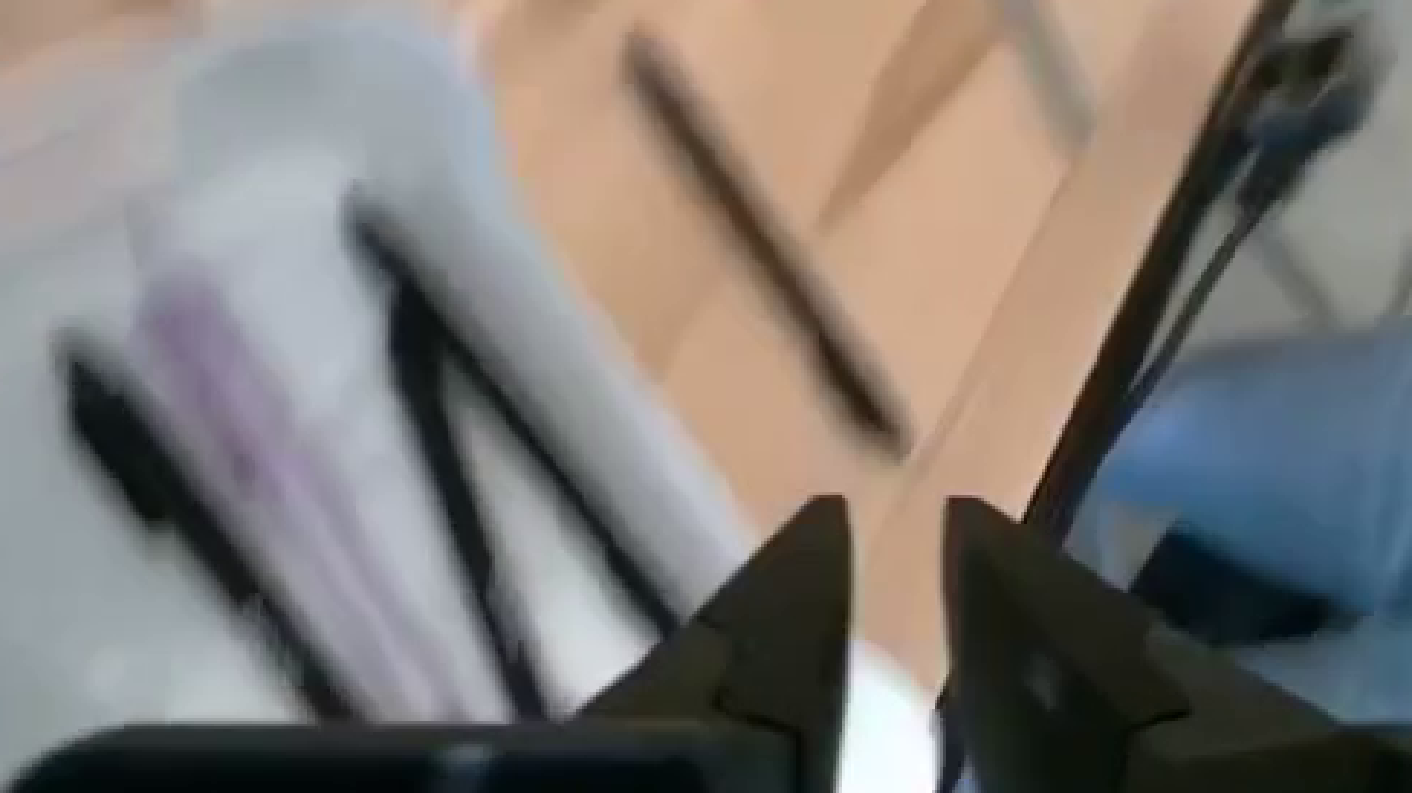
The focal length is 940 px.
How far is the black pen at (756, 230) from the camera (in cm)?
27.9
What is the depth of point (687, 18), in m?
0.27
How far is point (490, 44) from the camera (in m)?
0.23
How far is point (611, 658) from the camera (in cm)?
24.7
